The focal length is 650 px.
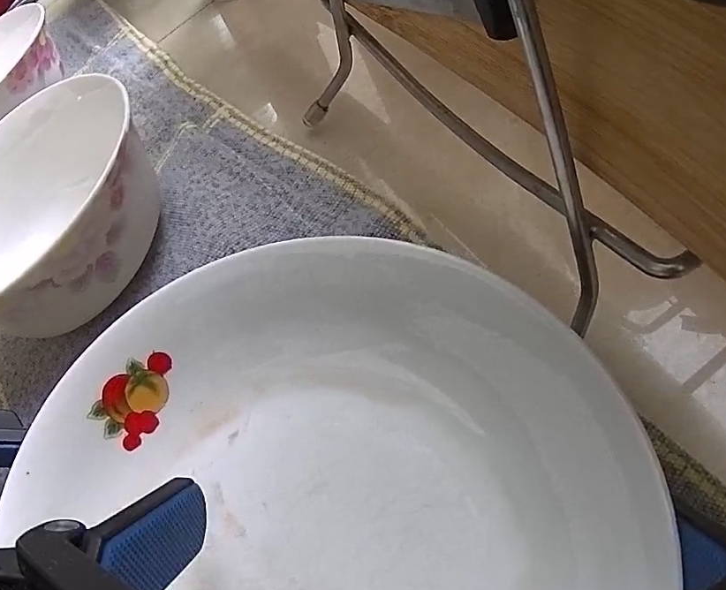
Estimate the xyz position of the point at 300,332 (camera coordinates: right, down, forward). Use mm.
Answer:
(-17, 10, 174)

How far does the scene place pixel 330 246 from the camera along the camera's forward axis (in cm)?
16.5

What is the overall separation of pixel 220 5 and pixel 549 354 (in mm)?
299

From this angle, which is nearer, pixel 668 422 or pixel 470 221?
pixel 668 422

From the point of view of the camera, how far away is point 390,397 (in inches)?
6.48

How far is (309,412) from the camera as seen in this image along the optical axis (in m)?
0.17

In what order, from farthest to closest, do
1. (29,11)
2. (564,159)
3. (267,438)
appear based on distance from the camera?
(29,11) → (267,438) → (564,159)

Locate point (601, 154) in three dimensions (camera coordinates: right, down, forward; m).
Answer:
(0.050, -0.030, 0.130)

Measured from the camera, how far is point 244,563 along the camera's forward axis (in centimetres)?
16.5

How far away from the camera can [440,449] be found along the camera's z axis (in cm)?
15.7

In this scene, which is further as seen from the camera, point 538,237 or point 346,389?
point 538,237

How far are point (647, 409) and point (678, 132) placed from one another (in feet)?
0.25

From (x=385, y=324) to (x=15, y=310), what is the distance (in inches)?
4.98

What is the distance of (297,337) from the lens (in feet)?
0.57

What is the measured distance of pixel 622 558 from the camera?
0.363 ft

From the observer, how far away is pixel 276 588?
159 millimetres

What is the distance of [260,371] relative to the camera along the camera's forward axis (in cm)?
17.7

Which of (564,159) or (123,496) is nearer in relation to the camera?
(564,159)

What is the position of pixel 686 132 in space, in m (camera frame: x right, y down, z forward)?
(0.059, -0.031, 0.108)

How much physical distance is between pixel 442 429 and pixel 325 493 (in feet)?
0.12

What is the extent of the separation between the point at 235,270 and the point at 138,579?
0.291 ft

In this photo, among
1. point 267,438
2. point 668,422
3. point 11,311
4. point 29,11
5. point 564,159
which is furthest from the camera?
point 29,11

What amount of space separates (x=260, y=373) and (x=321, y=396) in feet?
0.06
